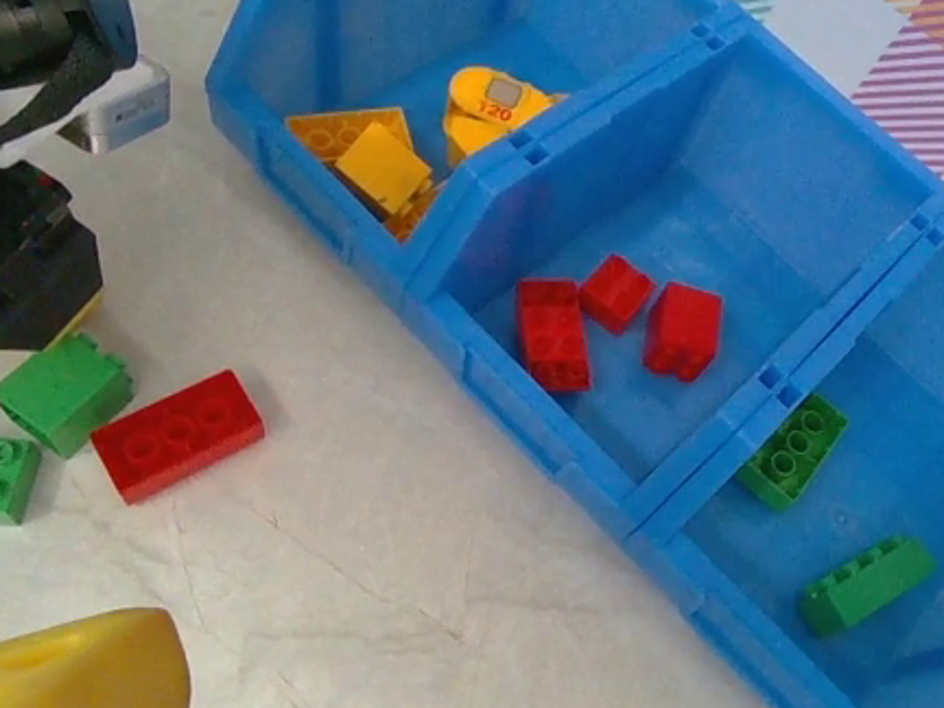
From the camera's view, the space between the green four-stud plastic brick at (776, 473) and the small green brick at (68, 390) lies on which side of the small green brick at (68, 390), left or right?
Right.
To approach the green four-stud plastic brick at (776, 473) from its side facing away from the gripper, should you come in from the right or left, in the camera's view?
Right.
From the camera's perspective, if the gripper moves sideways to knock the red studded plastic brick at (199, 425) aside, is the gripper side closest to the red studded plastic brick at (199, 425) its left or right?
Left.
